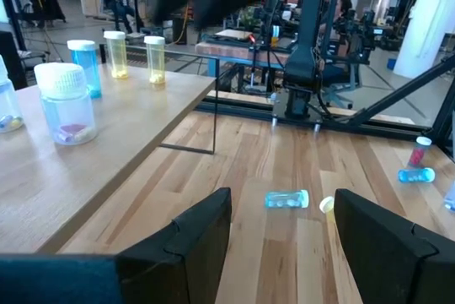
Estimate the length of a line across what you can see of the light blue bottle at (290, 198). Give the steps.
Physical span ~ 6.4 cm
Edges: (265, 198), (308, 198)
Apparent span = 308 - 265 = 43 px
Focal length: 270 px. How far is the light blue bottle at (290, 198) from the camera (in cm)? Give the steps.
Depth = focal length * physical span / apparent span = 270 * 6.4 / 43 = 40.2 cm
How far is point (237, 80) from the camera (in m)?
2.793
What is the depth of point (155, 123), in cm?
28.5
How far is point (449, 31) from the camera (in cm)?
408.7
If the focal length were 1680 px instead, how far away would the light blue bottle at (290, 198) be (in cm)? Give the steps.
Depth = focal length * physical span / apparent span = 1680 * 6.4 / 43 = 250.0 cm
